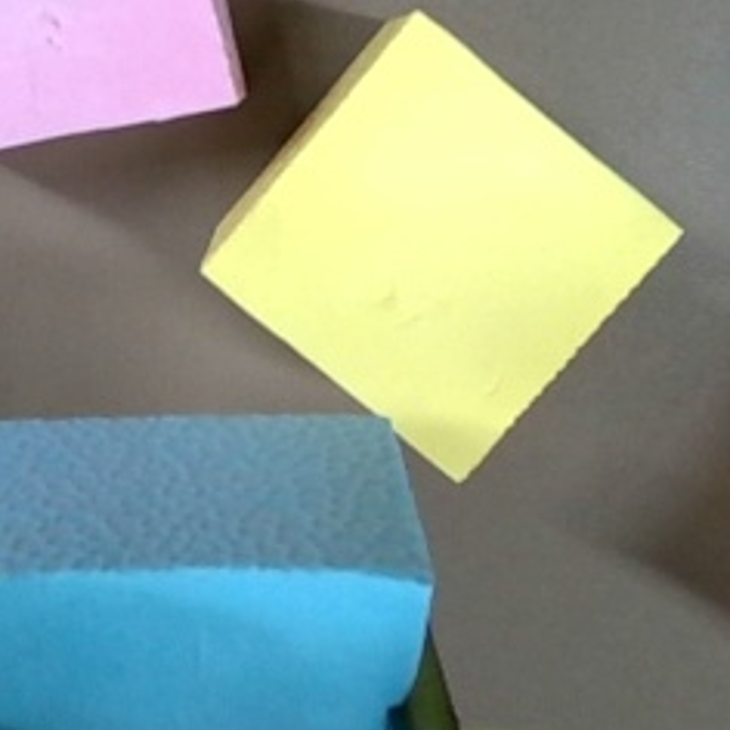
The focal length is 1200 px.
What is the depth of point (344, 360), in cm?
21.6
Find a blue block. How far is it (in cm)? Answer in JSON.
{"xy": [165, 617], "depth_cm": 12.6}
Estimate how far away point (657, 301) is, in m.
0.273
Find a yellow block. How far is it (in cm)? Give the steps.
Location: (434, 245)
Opposite edges: (302, 133), (567, 356)
Size in pixels = sqrt((567 - 302)^2 + (356 - 133)^2) = 346 px
Real size: about 6.2 cm
Distance from the camera = focal length * real size / size in pixels = 1200 * 6.2 / 346 = 21.5 cm
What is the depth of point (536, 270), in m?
0.211
